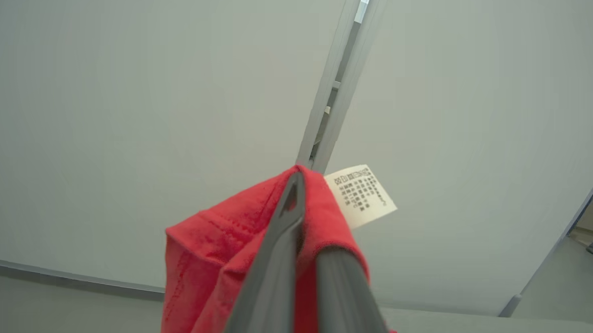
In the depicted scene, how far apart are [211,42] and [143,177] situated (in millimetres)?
374

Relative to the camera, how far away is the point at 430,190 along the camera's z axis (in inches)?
27.52

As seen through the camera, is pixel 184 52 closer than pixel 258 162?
Yes

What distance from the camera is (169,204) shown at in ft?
2.149

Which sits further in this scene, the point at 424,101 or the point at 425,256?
the point at 425,256

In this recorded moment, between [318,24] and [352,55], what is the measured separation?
10.1cm

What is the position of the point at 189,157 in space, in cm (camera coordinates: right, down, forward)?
(-27.2, -2.2, 62.5)

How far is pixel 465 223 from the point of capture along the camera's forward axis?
740 millimetres

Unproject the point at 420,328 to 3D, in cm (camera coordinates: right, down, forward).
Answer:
(23.6, 30.8, 43.9)

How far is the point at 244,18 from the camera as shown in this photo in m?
0.532

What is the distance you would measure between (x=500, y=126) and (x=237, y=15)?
720mm

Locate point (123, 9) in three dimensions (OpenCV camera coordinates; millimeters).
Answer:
(-356, -324, 504)

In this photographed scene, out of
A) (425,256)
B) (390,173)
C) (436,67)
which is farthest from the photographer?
(425,256)

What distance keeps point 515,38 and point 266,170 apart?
68.7 centimetres

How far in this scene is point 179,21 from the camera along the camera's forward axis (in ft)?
1.715

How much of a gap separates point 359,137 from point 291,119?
0.182 meters

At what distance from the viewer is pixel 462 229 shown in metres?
0.746

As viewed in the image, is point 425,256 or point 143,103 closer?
point 143,103

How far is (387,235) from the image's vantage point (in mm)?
733

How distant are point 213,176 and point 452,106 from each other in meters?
0.644

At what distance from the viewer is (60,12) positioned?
0.493m

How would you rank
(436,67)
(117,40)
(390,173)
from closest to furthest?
1. (117,40)
2. (436,67)
3. (390,173)

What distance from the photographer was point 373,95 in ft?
1.997
